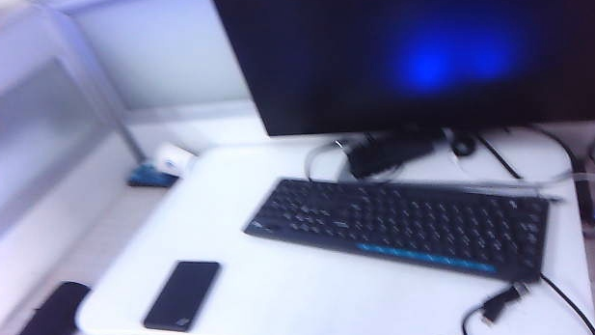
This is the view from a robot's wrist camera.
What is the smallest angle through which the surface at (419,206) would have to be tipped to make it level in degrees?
1
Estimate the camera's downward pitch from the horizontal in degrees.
35
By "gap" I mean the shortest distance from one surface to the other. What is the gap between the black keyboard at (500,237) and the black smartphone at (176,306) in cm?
7
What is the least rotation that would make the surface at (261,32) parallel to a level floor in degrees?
89
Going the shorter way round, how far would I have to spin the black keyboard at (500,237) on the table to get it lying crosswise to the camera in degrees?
28
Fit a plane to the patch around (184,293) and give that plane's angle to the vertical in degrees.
89
